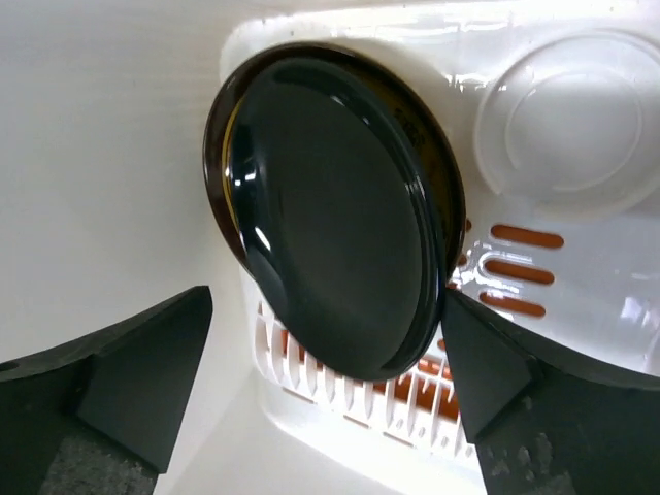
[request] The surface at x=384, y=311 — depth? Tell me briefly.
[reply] Close to 161 millimetres.
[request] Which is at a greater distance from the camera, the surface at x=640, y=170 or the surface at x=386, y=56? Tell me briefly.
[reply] Looks like the surface at x=386, y=56.
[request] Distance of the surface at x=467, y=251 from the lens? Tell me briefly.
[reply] About 196 millimetres.
